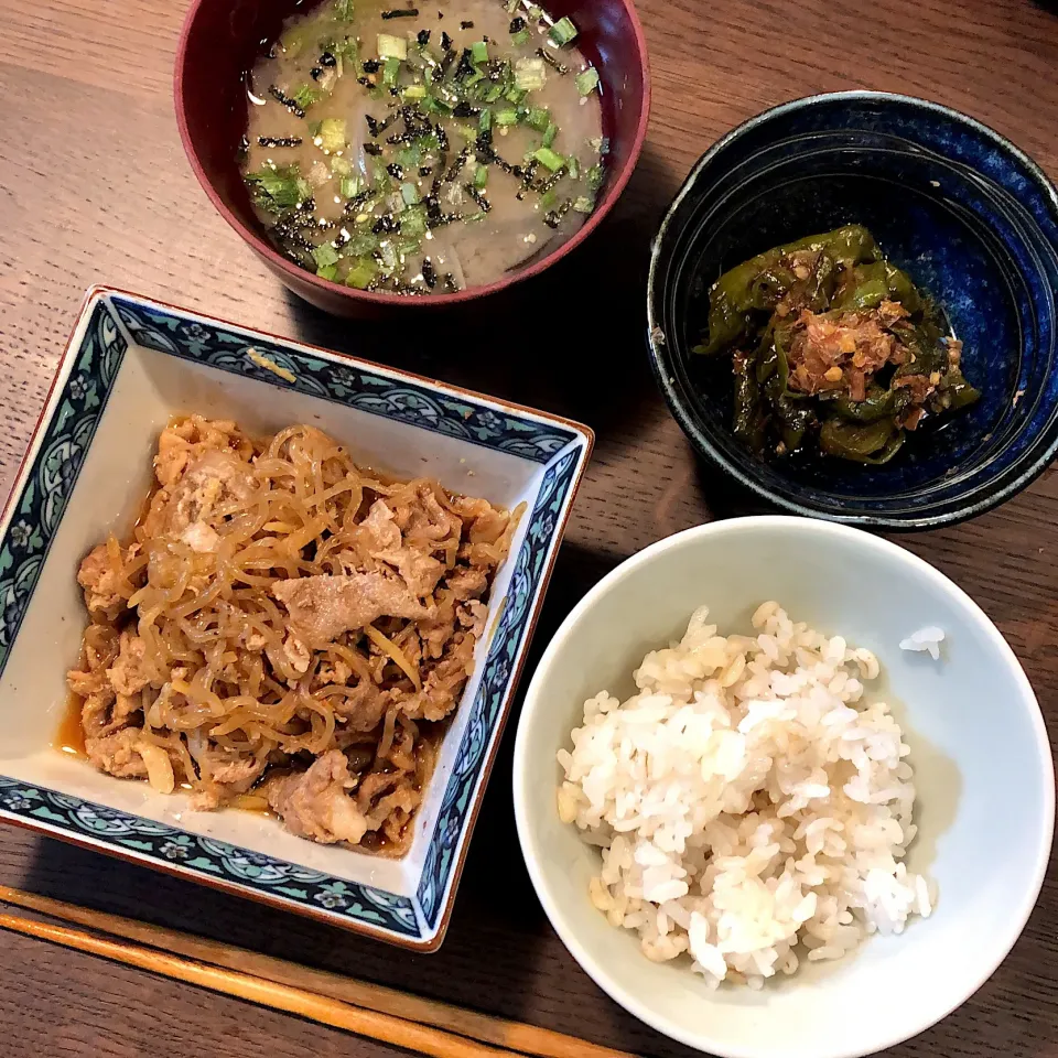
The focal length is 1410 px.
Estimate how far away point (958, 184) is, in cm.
32.6
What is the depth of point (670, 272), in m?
0.317
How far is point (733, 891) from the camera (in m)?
0.293
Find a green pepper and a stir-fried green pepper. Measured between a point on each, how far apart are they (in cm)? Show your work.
Green pepper: pixel (770, 281), depth ≈ 33.2 cm
Stir-fried green pepper: pixel (831, 348), depth ≈ 32.2 cm
Difference across the image ≈ 2.1 cm
Depth difference = 33.2 − 32.2 = 1.0 cm
Straight-line distance = √(difference across the image² + depth difference²) = √(2.1² + 1.0²) = 2.3 cm
